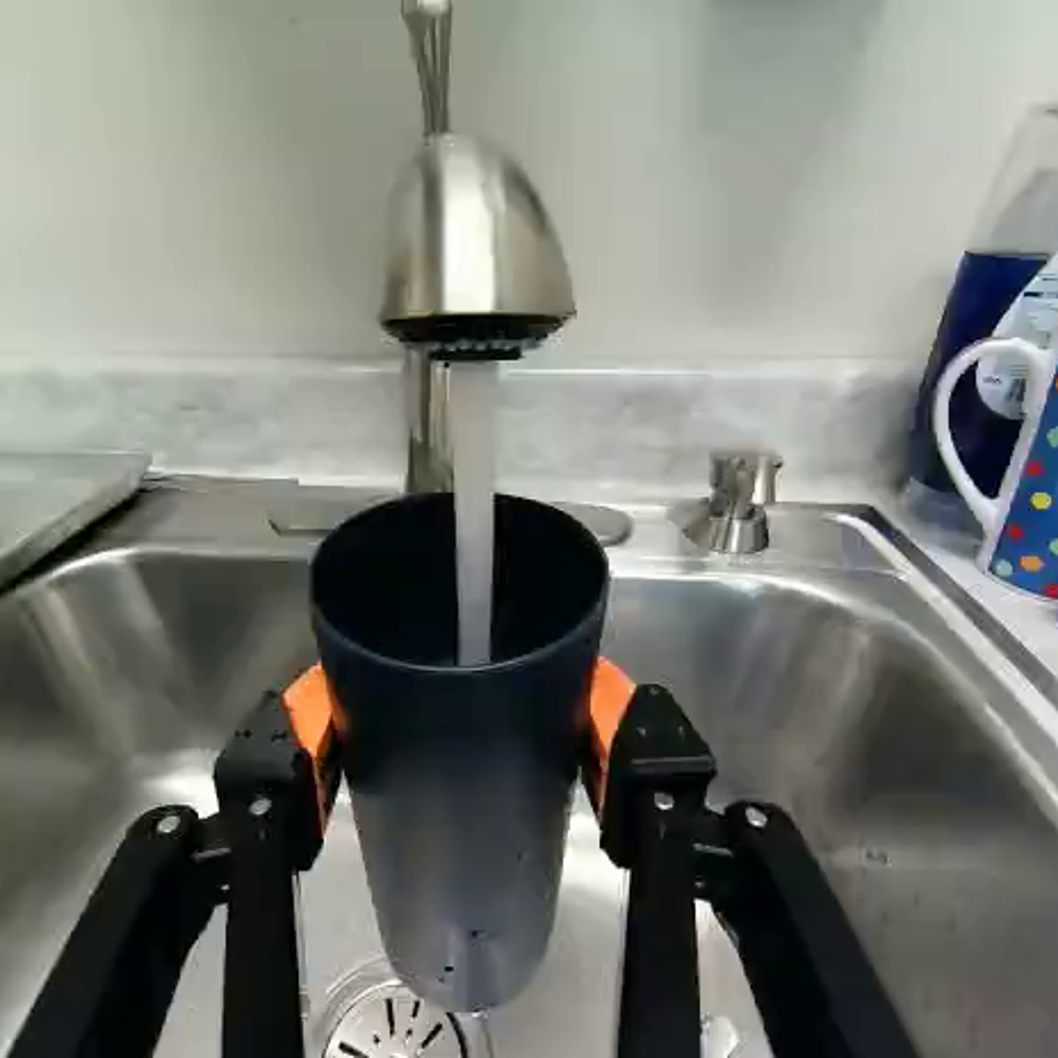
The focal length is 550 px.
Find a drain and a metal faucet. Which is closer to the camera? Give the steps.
Drain: at (386, 1043), depth ≈ 32.5 cm
Metal faucet: at (733, 525), depth ≈ 36.0 cm
Compare the depths: 32.5 < 36.0
Answer: drain
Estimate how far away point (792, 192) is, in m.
0.358
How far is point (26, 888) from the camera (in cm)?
35.2
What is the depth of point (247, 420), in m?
0.465
